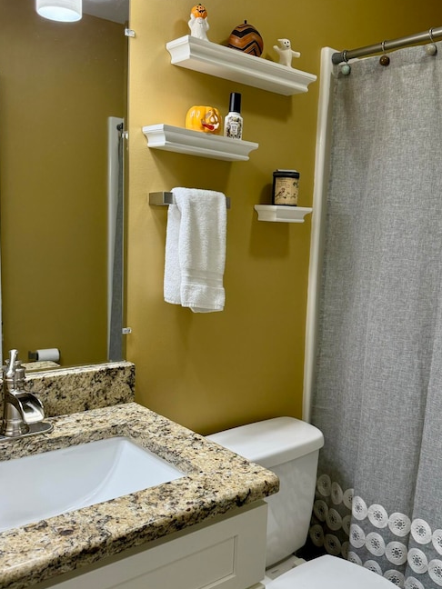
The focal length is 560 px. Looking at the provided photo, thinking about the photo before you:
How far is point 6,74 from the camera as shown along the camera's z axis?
121cm

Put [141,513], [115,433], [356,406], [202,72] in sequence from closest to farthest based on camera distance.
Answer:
[141,513]
[115,433]
[202,72]
[356,406]

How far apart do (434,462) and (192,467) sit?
32.3 inches

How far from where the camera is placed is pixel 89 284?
1366 mm

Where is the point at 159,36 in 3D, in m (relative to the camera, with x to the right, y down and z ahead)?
(-0.15, -0.64, 1.41)

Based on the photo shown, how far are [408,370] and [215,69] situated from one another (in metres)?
0.99

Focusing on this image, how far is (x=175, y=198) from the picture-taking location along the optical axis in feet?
4.60

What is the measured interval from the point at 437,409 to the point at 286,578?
24.0 inches

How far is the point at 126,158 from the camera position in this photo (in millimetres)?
1384

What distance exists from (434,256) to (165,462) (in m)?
0.95

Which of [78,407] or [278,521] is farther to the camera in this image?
[278,521]

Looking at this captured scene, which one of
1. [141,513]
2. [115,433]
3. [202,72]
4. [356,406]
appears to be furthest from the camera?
[356,406]

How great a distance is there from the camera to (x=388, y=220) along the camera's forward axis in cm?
164

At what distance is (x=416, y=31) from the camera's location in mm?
2101

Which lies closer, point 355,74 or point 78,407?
point 78,407

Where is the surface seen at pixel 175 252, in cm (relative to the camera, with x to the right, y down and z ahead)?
(-11, -11, 142)

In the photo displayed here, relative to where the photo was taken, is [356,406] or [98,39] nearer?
[98,39]

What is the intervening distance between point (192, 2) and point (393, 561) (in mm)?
1666

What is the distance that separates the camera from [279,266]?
1.79 m

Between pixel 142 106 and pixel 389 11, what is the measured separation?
1.13m

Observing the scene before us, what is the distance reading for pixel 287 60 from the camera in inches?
64.0

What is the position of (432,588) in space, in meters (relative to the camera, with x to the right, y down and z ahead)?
(0.60, 0.83, 1.55)

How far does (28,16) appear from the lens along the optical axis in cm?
122
